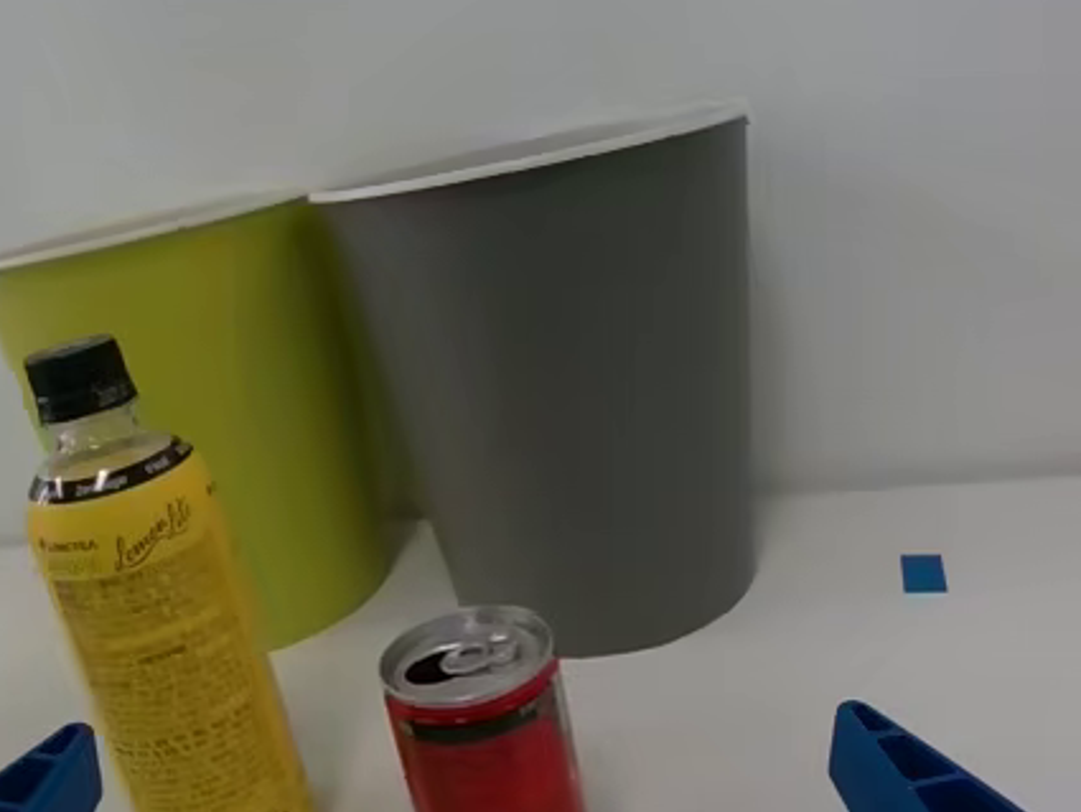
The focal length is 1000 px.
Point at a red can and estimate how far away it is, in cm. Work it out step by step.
Position in the image: (494, 787)
Opposite edges: (413, 809), (578, 776)
Apparent size = sqrt((578 - 413)**2 + (809 - 776)**2) = 168 px
True size ~ 5.0 cm
Depth = focal length * true size / apparent size = 1000 * 5.0 / 168 = 29.8 cm
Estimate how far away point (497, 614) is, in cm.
31.5
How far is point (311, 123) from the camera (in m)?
0.594
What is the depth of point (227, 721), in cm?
34.0
